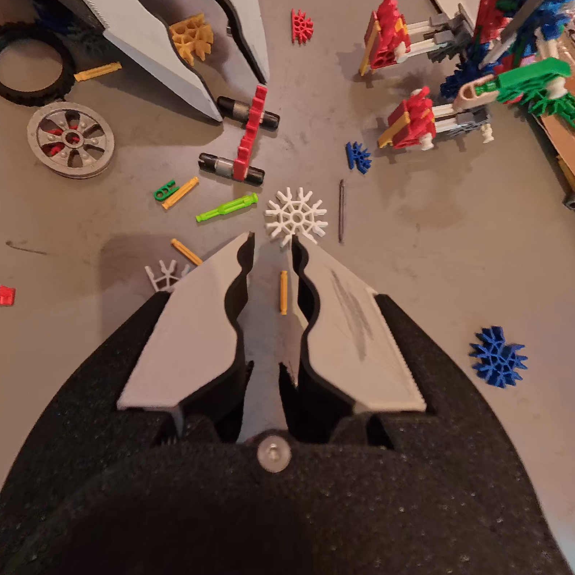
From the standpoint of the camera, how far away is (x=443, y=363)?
7.6 centimetres

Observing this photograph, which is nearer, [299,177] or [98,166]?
[98,166]

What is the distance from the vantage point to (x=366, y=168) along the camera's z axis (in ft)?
0.621

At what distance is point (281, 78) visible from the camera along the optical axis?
18.0cm

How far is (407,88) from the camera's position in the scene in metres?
0.201

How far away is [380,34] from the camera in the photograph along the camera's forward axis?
6.13 inches

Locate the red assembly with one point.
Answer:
(248, 134)

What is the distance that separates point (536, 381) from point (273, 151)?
231 millimetres

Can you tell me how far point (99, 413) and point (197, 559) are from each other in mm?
35

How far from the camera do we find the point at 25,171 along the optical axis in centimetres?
14.5

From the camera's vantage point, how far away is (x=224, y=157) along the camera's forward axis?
0.170 meters

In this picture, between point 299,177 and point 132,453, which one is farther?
point 299,177

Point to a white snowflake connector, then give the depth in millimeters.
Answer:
[295,217], 176 millimeters

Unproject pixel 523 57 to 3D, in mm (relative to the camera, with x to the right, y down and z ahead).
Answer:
(120, -117, 145)

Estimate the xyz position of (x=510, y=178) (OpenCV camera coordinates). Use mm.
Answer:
(162, -81, 214)

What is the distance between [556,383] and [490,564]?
22.8 centimetres

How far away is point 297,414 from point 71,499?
0.134m

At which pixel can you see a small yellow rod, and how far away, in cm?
(283, 292), 16.9 cm

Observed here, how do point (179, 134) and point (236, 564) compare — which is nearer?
point (236, 564)

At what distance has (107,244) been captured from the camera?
0.153 metres
